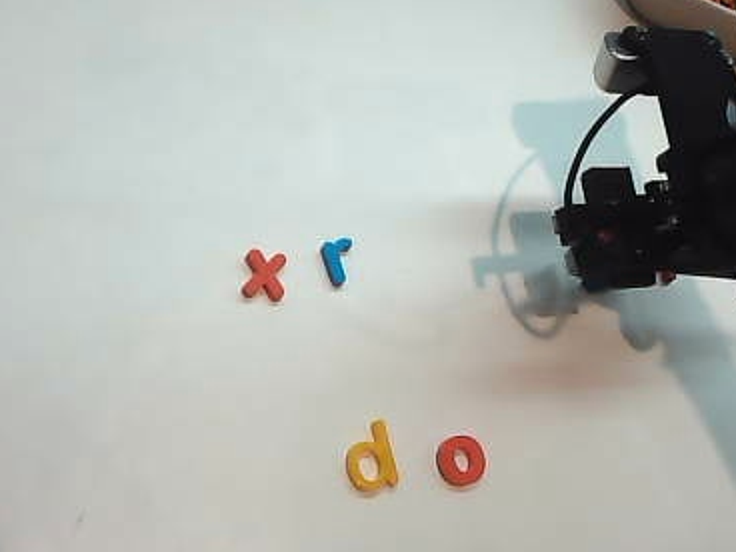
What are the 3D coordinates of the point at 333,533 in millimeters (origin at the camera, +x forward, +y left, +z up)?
(420, 16, -118)

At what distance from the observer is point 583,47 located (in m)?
0.584

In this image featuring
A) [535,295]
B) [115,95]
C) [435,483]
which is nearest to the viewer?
[435,483]

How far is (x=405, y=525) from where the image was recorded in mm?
431

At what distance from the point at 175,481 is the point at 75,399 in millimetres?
56

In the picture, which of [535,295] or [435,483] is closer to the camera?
[435,483]

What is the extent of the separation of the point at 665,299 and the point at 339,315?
0.203 metres

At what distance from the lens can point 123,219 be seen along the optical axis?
0.448 m

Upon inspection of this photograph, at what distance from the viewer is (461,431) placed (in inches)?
18.02

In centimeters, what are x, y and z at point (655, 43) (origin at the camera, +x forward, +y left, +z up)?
(43.3, -14.0, 11.4)

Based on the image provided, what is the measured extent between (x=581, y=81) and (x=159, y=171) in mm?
275

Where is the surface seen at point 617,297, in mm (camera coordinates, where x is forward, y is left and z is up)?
(518, -145, -12)

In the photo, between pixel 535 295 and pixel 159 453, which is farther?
pixel 535 295

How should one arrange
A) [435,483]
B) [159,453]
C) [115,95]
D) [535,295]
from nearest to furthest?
[159,453], [435,483], [115,95], [535,295]

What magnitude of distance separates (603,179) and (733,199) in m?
0.071

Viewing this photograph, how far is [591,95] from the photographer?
0.572 m

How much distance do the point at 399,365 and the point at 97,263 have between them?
0.152m

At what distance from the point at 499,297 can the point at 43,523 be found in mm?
247

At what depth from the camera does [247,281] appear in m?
0.454

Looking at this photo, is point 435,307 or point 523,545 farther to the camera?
point 435,307

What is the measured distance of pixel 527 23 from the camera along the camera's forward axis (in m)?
0.578

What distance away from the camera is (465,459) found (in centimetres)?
45.2

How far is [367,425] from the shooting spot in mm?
444
